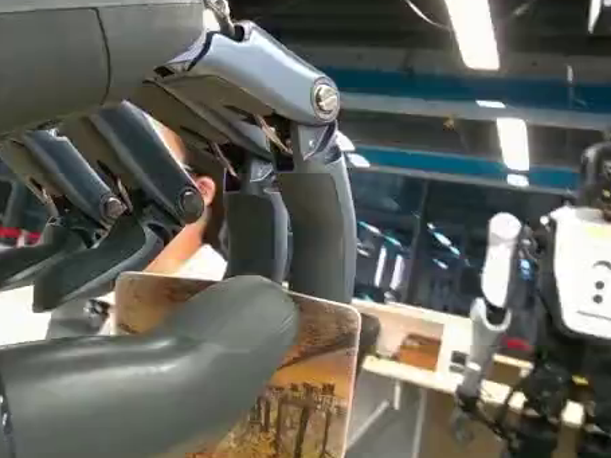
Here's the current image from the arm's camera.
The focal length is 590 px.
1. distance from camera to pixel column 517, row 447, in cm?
around 184.6 cm
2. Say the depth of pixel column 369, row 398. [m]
around 2.662 m
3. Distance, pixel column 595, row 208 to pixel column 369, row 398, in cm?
around 130.3 cm
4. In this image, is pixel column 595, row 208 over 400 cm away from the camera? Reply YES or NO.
NO
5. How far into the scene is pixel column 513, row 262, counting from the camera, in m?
around 1.873 m
